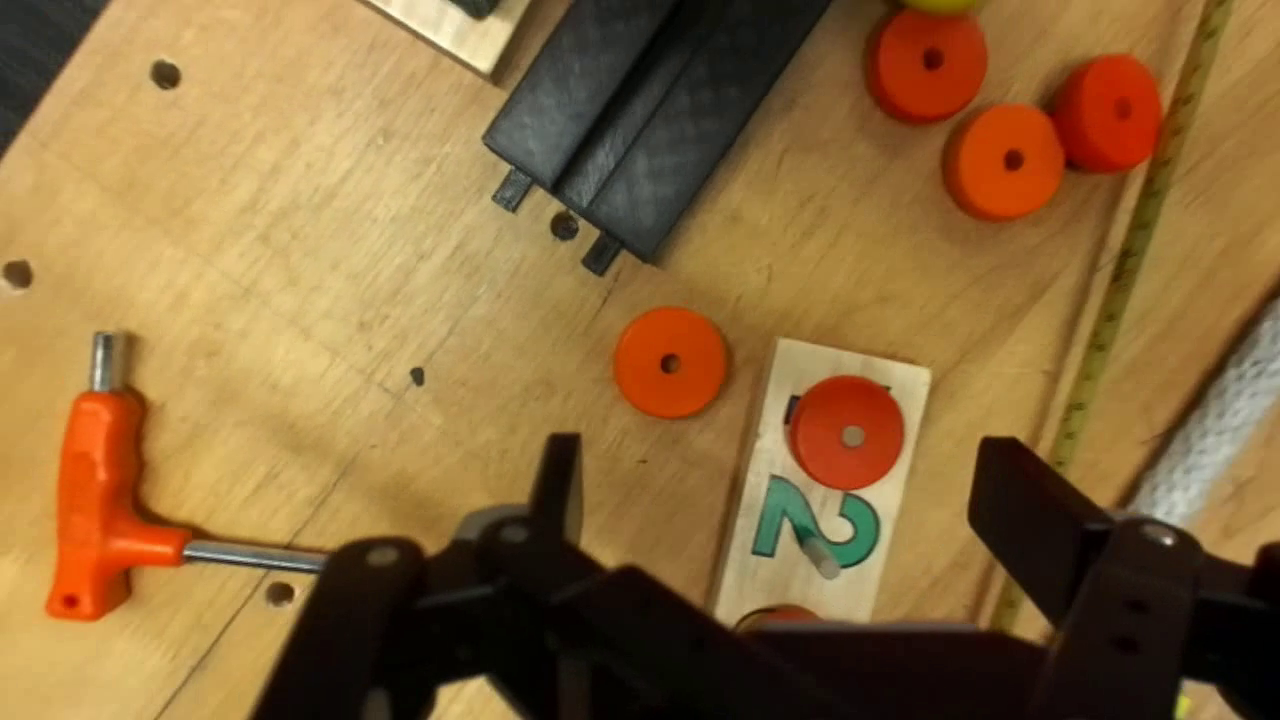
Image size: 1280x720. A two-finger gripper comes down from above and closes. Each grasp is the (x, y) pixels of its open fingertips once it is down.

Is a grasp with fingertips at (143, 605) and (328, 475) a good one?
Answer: No

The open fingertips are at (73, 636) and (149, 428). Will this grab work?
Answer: No

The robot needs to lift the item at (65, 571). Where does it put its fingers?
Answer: [[26, 588], [190, 466]]

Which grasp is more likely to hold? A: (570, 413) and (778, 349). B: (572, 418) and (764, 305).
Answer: B

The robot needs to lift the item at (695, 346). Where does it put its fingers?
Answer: [[595, 412], [741, 310]]

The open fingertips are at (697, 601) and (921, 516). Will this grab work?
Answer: Yes

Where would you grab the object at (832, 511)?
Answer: [[708, 465], [924, 504]]

